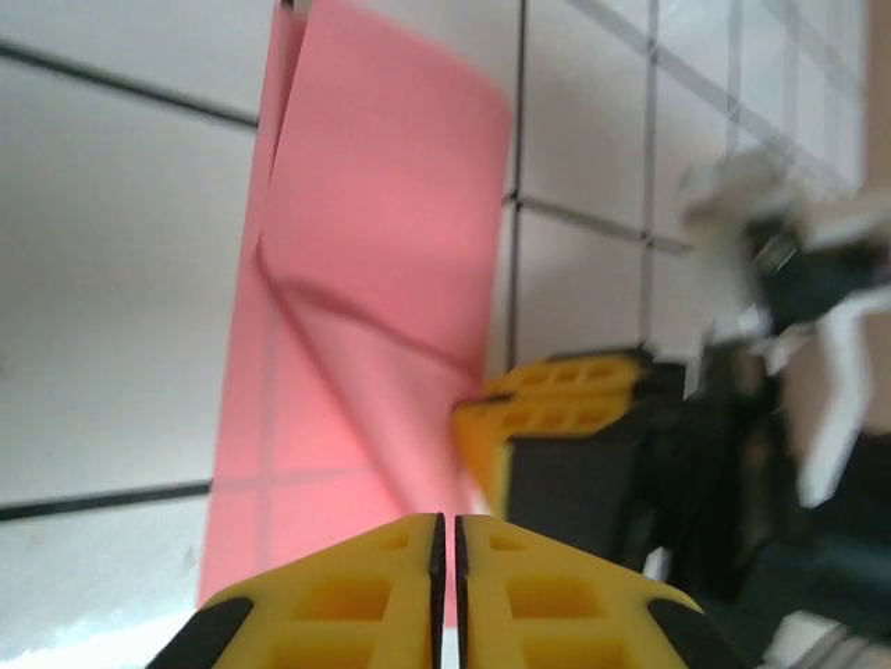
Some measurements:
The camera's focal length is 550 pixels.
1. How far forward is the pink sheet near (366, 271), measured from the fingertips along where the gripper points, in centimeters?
9.9 centimeters
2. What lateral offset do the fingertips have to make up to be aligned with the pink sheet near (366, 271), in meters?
0.026 meters to the left
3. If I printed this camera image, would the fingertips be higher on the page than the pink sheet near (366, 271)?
no
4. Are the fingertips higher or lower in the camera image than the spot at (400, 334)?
lower
